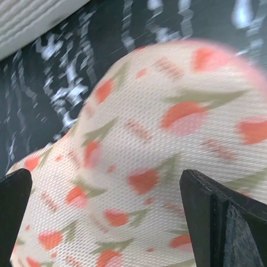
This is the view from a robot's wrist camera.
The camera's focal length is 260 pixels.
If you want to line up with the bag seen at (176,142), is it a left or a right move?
right
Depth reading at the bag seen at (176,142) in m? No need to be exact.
about 0.17 m
